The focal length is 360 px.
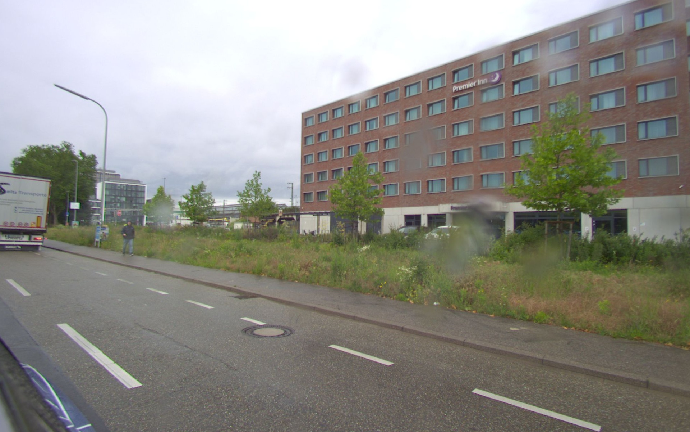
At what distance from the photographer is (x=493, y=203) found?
1365 inches

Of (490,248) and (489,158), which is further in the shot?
(489,158)

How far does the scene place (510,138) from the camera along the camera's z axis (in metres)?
36.2

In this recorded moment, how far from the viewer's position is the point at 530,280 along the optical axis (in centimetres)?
716

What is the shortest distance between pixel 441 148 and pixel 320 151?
20831mm

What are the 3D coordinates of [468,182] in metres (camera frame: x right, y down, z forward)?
(13.99, -3.38, 39.09)

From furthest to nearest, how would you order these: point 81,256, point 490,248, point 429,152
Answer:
point 429,152, point 81,256, point 490,248

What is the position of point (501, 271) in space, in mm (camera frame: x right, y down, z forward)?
(3762, 1279, 8354)

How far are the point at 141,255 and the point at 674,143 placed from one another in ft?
124

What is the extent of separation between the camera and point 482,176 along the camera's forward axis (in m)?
38.1

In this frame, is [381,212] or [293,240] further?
[293,240]

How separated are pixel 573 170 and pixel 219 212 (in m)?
30.2

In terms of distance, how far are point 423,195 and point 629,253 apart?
30835 millimetres

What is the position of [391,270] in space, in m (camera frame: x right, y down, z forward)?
(1.38, 1.43, 9.44)

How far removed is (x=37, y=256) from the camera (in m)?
16.1

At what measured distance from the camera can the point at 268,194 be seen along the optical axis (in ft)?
92.9

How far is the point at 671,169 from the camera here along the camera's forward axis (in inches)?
1098

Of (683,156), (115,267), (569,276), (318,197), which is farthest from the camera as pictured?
(318,197)

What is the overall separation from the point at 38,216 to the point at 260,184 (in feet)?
41.8

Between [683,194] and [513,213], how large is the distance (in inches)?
485

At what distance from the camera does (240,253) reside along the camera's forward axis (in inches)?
577

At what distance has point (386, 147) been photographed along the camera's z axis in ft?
154

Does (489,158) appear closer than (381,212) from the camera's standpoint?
No
